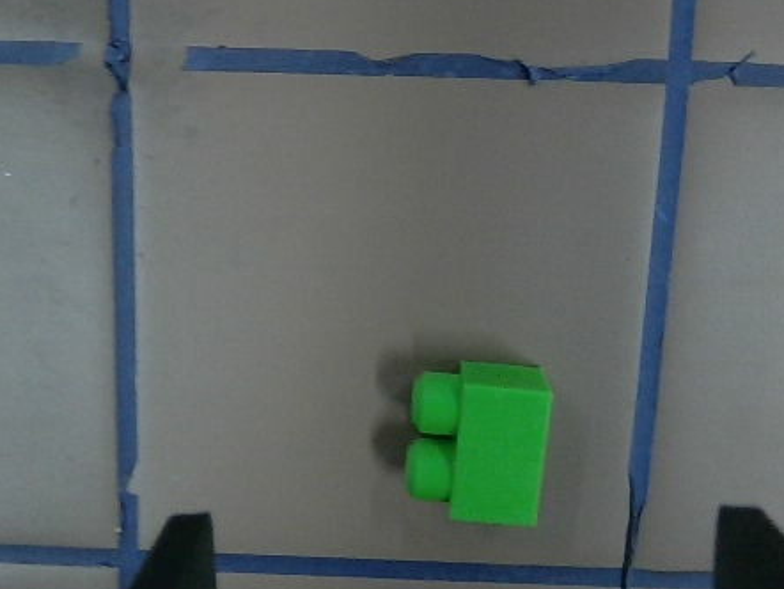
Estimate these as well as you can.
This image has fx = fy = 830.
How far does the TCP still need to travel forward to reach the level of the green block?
Approximately 18.4 centimeters.

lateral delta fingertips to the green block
Right: 2.4 centimeters.

